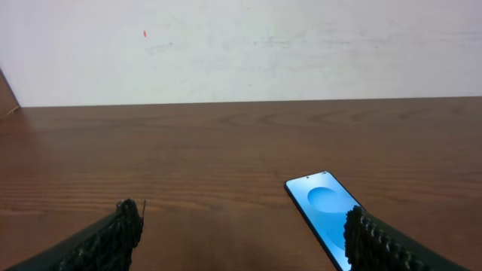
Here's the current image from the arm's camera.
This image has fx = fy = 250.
left/right shift for the phone seen at (324, 200):
Right: 10.5 cm.
gripper advance to level with the phone seen at (324, 200):
17.5 cm.
